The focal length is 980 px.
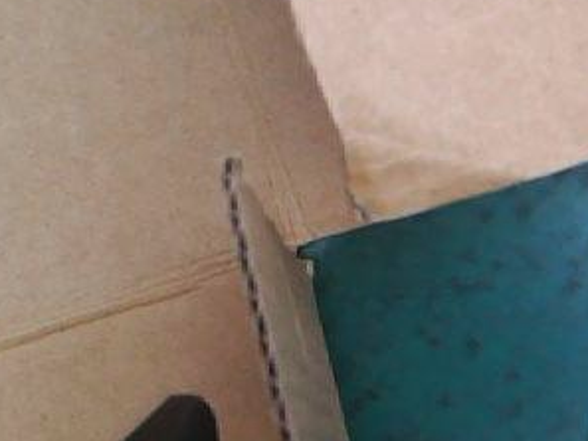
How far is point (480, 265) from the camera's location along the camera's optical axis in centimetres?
18.0

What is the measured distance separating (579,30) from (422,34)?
26 mm

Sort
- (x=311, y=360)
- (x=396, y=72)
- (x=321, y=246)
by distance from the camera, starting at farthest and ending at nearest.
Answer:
(x=321, y=246) → (x=311, y=360) → (x=396, y=72)

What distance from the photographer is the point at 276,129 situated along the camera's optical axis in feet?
0.609

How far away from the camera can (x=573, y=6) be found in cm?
13.5

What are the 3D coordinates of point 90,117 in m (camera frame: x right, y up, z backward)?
(-0.039, 0.020, -0.193)

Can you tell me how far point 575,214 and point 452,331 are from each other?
3.2 cm

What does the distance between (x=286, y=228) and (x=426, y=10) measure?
0.231 ft

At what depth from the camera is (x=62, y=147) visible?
0.639ft

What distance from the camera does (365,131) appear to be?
11.8 centimetres

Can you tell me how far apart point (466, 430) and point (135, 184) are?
3.10 inches

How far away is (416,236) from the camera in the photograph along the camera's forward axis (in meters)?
0.182

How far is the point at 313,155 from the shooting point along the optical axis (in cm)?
18.4

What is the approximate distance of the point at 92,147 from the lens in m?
0.194

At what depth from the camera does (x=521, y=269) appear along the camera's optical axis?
0.178m

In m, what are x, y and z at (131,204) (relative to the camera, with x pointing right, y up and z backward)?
(-0.031, 0.003, -0.193)

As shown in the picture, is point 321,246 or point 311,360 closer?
point 311,360

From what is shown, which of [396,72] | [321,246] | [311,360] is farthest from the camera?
[321,246]

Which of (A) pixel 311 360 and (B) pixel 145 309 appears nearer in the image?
(A) pixel 311 360

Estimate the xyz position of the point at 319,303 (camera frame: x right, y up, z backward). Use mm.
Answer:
(5, -16, -187)

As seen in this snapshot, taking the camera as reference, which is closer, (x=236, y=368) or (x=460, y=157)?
(x=460, y=157)
